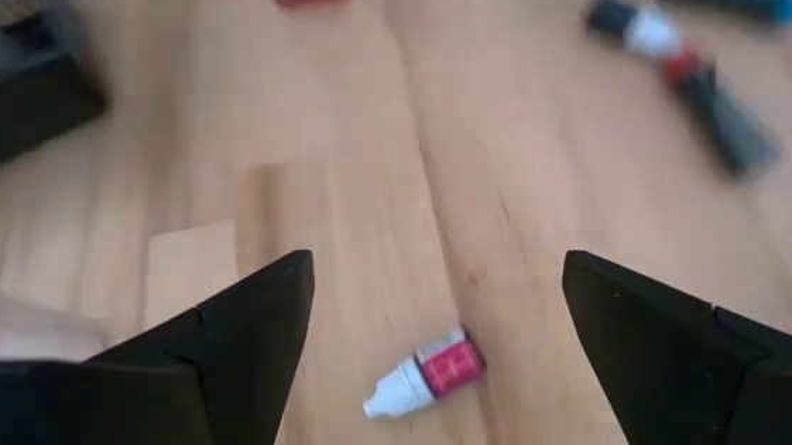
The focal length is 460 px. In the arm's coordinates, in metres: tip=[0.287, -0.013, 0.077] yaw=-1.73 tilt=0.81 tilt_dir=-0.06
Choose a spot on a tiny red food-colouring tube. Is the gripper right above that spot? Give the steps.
Tiny red food-colouring tube: at (427, 370)
Spot straight below the gripper: (448, 330)
Error right in the picture ≈ -0.009 m
Error up in the picture ≈ -0.016 m
Picture right, in the arm's axes = (cos(yaw), sin(yaw)) = (cos(-1.73), sin(-1.73)) = (-0.159, -0.987)
Picture up, in the arm's axes = (-sin(yaw), cos(yaw)) = (0.987, -0.159)
Move = error right * picture right + error up * picture up = -0.009 * (-0.159, -0.987) + (-0.016) * (0.987, -0.159) = (-0.014, 0.011) m
New position = tip + move = (0.287, -0.013) + (-0.014, 0.011) = (0.273, -0.002) m
Distance to move = sqrt((-0.014)^2 + 0.011^2) = 0.018 m
Lined up (within 0.02 m)? 0.018 < 0.02, so yes
